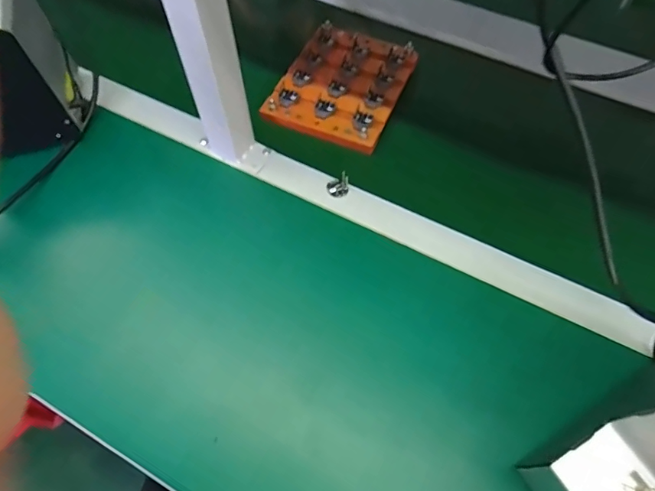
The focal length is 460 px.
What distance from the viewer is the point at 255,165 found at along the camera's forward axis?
1.738 feet

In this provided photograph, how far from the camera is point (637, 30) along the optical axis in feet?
2.408

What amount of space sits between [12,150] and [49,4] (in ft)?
0.987

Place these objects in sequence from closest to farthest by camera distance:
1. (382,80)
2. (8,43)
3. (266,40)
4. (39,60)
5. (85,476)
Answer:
(8,43) < (39,60) < (382,80) < (85,476) < (266,40)

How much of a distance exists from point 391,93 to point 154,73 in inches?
21.52

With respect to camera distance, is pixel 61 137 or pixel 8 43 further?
pixel 61 137

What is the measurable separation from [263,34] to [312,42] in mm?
1060

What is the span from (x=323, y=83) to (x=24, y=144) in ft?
1.130

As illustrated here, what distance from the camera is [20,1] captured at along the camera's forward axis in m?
0.451

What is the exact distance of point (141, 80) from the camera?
34.82 inches

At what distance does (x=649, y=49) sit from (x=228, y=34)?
0.695 metres

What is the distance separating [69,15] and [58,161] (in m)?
0.299

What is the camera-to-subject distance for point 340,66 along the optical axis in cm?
59.6

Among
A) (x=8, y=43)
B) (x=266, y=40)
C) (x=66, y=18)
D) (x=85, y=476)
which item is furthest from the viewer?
(x=266, y=40)

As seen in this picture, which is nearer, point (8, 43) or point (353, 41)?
point (8, 43)

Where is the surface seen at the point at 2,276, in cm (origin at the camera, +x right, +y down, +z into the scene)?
(-38.6, 3.7, 54.6)

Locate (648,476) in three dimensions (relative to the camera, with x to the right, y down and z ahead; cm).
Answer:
(21.1, 15.2, 30.3)

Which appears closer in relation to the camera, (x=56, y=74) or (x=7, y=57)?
(x=7, y=57)

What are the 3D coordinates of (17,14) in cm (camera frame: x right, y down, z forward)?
(-29.5, -22.0, 43.8)

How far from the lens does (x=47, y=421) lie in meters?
0.991

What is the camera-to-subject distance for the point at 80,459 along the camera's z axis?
0.988m

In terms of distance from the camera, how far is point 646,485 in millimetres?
299

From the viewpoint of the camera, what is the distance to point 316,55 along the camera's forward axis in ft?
1.986
